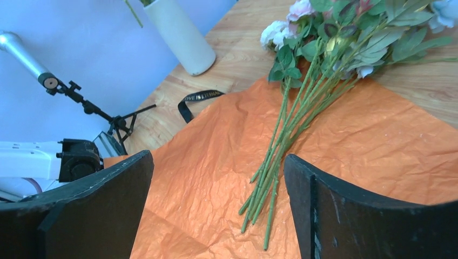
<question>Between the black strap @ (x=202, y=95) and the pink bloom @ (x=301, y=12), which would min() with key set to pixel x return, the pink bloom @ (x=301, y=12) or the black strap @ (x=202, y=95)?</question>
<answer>the black strap</answer>
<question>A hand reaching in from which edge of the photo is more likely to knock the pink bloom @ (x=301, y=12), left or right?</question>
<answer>right</answer>
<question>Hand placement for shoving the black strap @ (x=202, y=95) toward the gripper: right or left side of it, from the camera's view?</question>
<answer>left</answer>
